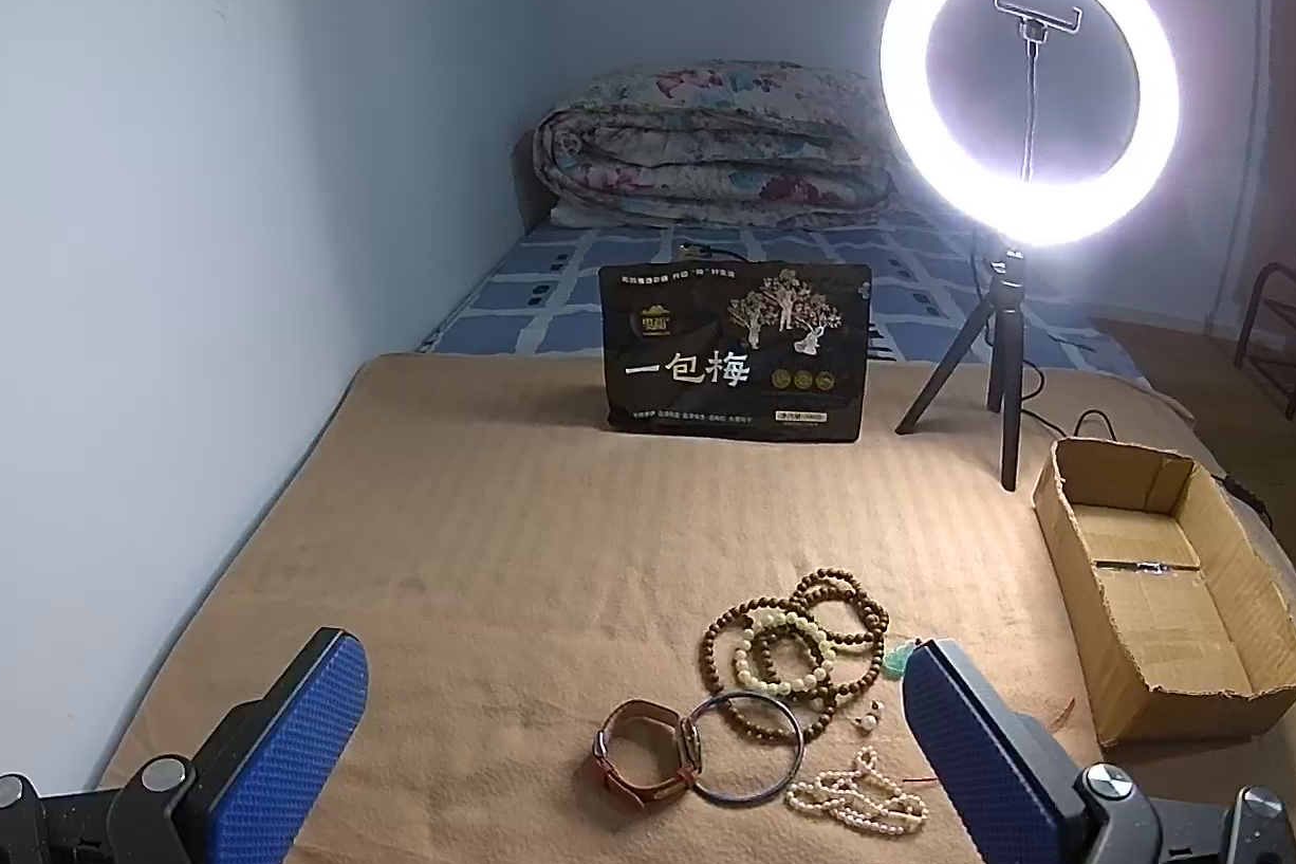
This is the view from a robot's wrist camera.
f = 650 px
**Is the beige blanket at (529, 567) nearer the camera than the black snack bag at (710, 347), or is it the reverse?**
beige blanket

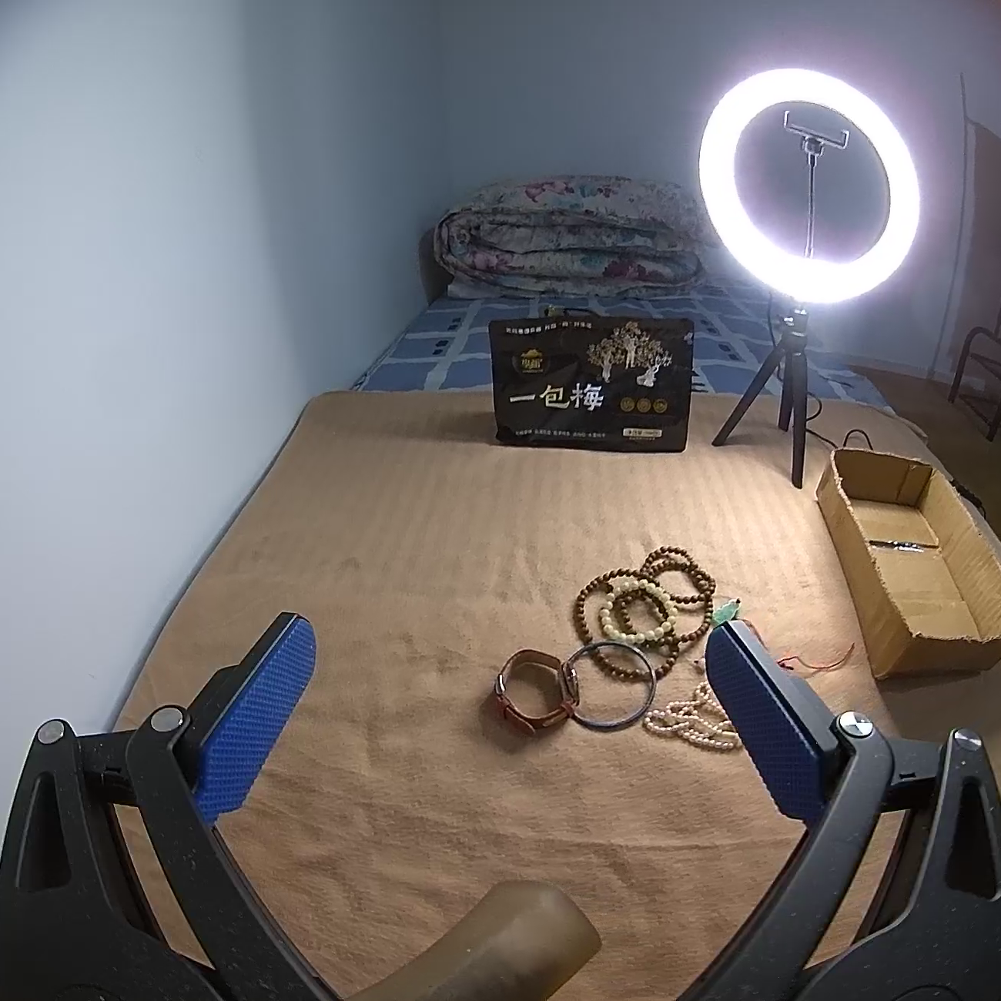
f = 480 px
**Is the beige blanket at (433, 550) nearer the camera than the black snack bag at (574, 380), or is it the reverse?**
beige blanket

